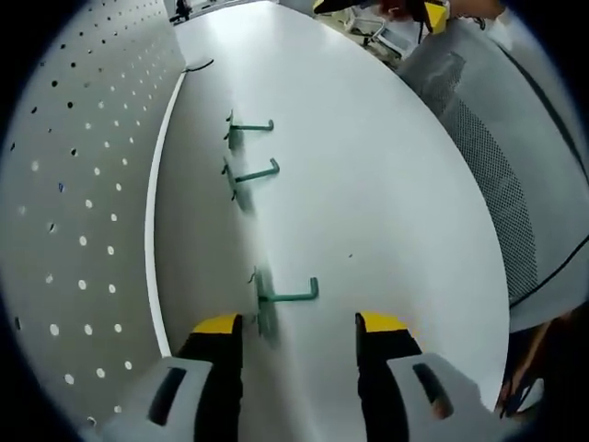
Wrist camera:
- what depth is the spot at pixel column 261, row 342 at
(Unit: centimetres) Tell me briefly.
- The spot at pixel column 261, row 342 sits 11.6 centimetres from the camera.
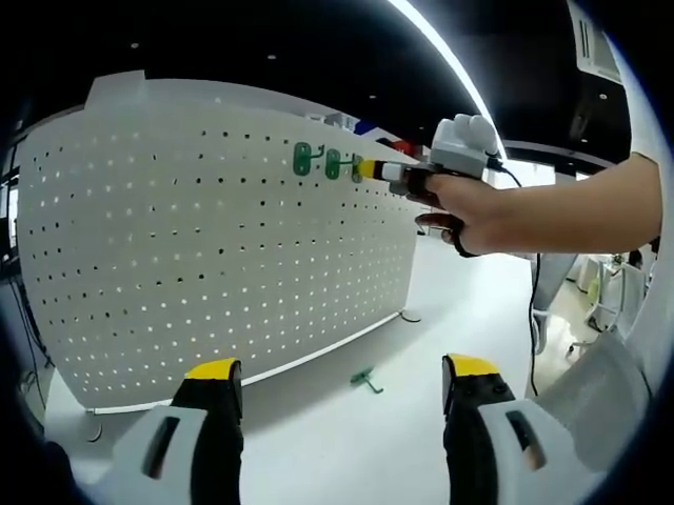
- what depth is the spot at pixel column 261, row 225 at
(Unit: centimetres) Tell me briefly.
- The spot at pixel column 261, row 225 sits 25.3 centimetres from the camera.
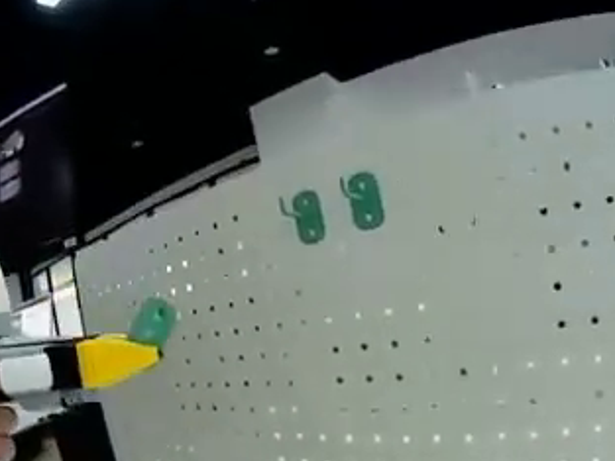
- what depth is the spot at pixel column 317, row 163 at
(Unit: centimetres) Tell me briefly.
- The spot at pixel column 317, row 163 sits 34.5 centimetres from the camera.
